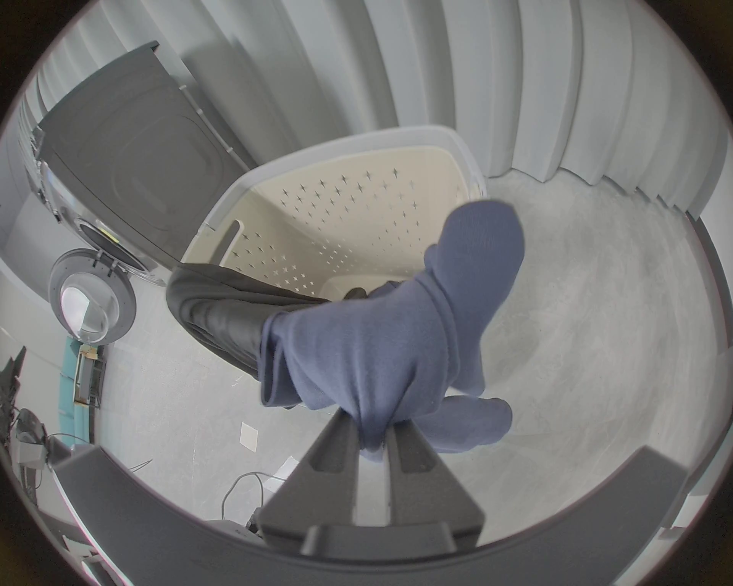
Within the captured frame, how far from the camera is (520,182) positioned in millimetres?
557

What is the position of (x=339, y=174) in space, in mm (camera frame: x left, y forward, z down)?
(43, 281, -184)

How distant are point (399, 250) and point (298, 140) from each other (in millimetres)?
550

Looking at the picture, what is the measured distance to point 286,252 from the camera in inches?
16.97

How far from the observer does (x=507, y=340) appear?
1.238ft

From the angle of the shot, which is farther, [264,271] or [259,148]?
[259,148]

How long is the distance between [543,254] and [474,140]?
1.377 ft

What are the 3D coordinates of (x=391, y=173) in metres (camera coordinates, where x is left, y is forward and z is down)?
(-0.036, 0.258, -0.172)

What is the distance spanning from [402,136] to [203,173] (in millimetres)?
544

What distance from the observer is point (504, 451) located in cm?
27.8

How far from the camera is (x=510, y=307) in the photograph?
1.334 feet

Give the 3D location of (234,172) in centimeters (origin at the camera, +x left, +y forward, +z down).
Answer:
(41.6, 49.1, -37.7)

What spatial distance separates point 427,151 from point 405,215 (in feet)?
0.400

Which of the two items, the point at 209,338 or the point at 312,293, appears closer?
the point at 209,338

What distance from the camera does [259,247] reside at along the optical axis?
37.0cm

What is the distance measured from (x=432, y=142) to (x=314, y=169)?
0.183 metres

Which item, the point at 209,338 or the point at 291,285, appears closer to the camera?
the point at 209,338

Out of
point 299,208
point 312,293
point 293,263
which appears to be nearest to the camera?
point 299,208

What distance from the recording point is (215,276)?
0.259 meters

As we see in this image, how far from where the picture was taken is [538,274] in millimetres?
415

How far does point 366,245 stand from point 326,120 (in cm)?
51.3

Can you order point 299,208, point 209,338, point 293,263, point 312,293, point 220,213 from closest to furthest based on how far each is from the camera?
1. point 209,338
2. point 220,213
3. point 299,208
4. point 293,263
5. point 312,293

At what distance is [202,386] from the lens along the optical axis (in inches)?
22.48
